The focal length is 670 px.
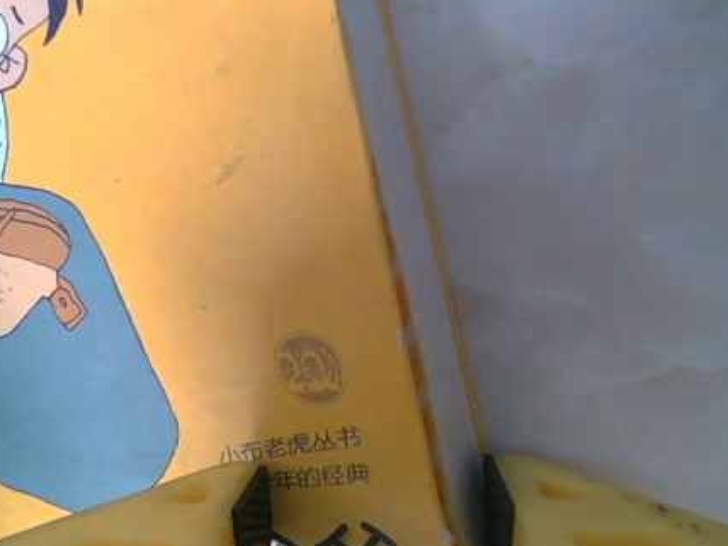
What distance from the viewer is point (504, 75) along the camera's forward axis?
0.078 meters

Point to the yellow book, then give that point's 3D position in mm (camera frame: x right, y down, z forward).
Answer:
[167,164], at (-24, -13, 81)

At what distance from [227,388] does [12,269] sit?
3.9 cm

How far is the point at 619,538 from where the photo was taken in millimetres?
71

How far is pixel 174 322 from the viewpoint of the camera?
0.089 meters

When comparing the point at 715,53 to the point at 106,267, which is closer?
the point at 715,53

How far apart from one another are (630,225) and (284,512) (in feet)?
0.189

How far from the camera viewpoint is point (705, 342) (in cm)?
7.9

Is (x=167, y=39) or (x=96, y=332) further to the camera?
(x=96, y=332)

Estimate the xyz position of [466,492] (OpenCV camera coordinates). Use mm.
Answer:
(13, 28, 85)

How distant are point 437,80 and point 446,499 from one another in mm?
50

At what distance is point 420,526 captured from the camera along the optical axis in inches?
3.25

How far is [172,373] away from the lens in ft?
0.301

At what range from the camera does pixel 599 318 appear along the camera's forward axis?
8.3cm

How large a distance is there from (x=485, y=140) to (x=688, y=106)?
0.023 meters

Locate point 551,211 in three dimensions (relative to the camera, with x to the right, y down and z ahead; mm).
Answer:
(23, -7, 81)

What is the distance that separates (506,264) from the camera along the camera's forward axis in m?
0.085
